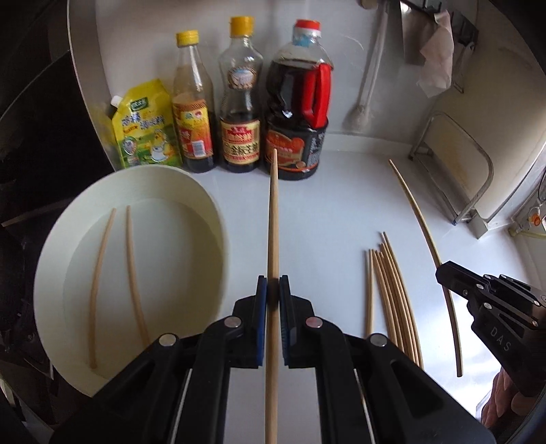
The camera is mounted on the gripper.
Which sits in front relative to the camera, the spot at pixel (142, 72) or the spot at pixel (136, 350)? The spot at pixel (136, 350) is closest.
Okay, the spot at pixel (199, 106) versus the spot at pixel (449, 226): which one's closer to the camera? The spot at pixel (199, 106) is in front.
What's the distance to the spot at pixel (340, 180) from the camera position (centimeters)? The camera is 36.1 cm from the spot at pixel (340, 180).
